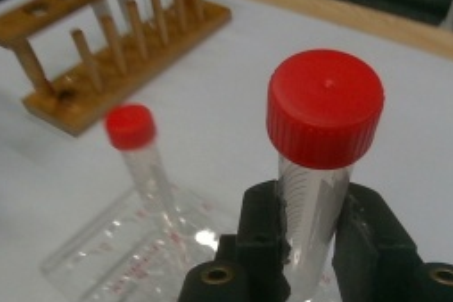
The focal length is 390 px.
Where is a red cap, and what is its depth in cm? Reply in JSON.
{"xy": [311, 118], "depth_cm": 6.2}
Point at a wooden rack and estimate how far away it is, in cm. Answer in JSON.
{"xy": [70, 100], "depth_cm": 34.7}
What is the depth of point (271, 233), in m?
0.080
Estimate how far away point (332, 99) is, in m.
0.064
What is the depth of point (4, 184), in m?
0.306
